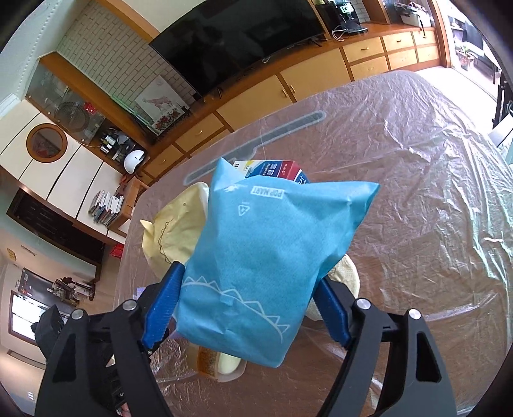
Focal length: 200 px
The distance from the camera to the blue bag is 7.9 centimetres.
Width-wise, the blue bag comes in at 6.3 centimetres.
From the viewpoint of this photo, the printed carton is 16.9 centimetres away.
